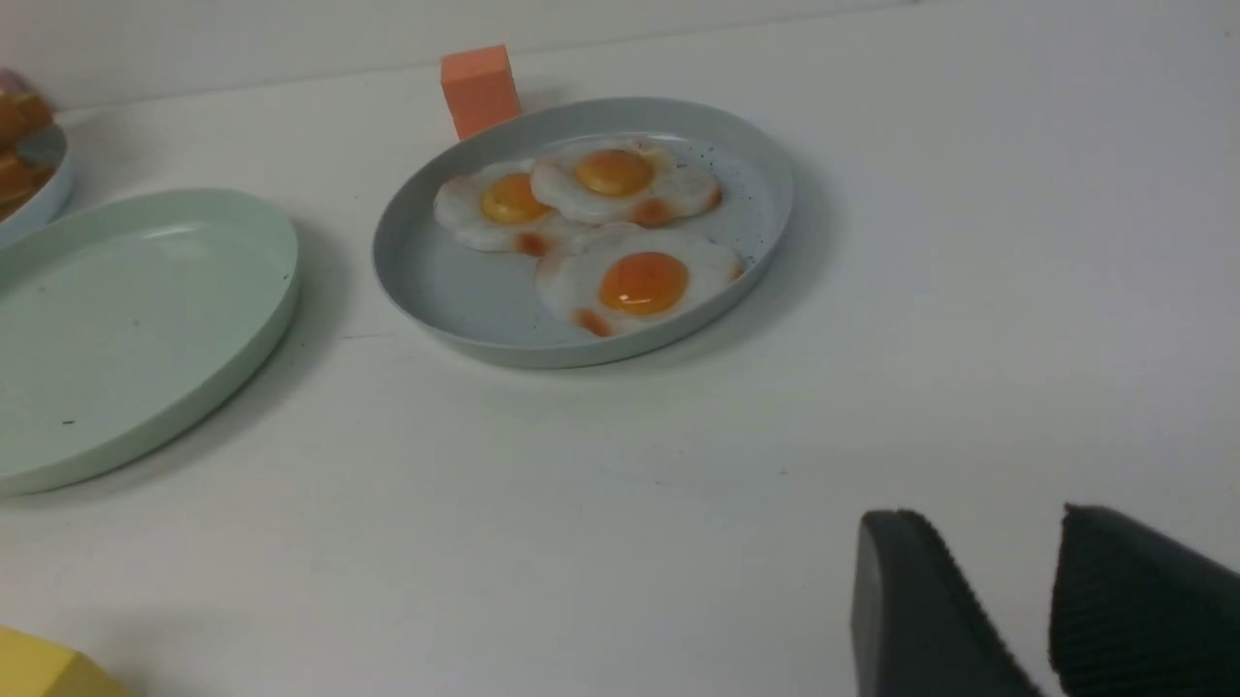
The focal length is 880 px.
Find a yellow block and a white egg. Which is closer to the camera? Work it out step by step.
Yellow block: pixel (45, 669), depth ≈ 23.5 cm
White egg: pixel (631, 274), depth ≈ 36.3 cm
Compare the depths: 23.5 < 36.3
Answer: yellow block
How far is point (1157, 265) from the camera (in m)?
0.339
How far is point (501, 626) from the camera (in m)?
0.267
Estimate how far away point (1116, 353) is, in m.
0.310
